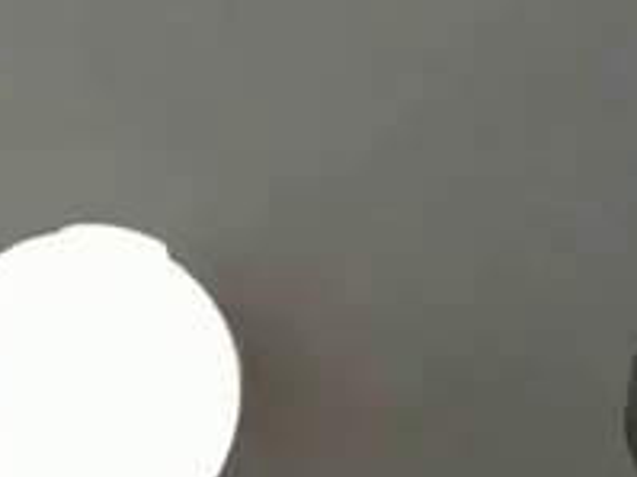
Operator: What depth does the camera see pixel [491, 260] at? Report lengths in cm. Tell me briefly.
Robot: Maybe 21.8 centimetres.
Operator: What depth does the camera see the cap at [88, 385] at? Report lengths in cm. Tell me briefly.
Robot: Maybe 15.4 centimetres.
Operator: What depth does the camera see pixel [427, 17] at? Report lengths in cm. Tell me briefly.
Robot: Maybe 22.1 centimetres.
